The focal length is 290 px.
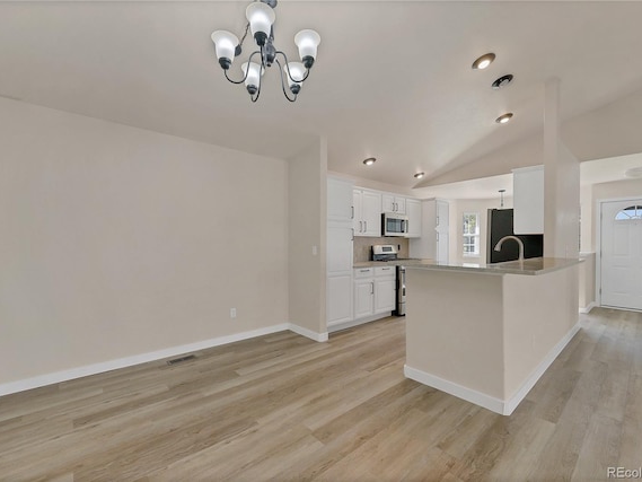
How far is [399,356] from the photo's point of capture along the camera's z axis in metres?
3.26

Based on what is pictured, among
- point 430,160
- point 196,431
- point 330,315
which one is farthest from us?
point 430,160

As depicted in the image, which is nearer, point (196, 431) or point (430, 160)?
point (196, 431)

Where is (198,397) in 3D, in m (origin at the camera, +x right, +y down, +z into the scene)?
(-1.02, 1.30, 2.41)

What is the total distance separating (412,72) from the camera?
2977mm

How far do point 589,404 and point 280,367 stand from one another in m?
2.61

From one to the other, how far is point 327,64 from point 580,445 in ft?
11.2

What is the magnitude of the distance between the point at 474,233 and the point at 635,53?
185 inches

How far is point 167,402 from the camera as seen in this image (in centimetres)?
234

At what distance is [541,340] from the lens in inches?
113

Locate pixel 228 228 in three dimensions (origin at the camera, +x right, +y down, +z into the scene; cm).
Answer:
(-119, -16, 374)

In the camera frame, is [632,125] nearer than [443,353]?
No

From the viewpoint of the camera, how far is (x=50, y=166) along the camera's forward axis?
2658mm

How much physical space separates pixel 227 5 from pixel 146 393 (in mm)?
3115

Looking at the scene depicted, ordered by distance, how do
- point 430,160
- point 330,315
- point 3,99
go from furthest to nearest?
point 430,160
point 330,315
point 3,99

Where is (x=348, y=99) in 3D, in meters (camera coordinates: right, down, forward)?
(0.30, -1.57, 3.24)

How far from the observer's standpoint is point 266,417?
7.02 feet

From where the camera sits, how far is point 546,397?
2392 millimetres

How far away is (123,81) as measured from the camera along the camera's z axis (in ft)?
8.24

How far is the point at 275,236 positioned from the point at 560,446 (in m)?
3.47

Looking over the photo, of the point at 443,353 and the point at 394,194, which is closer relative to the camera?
the point at 443,353

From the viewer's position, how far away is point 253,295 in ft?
13.0

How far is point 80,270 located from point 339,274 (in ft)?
9.57
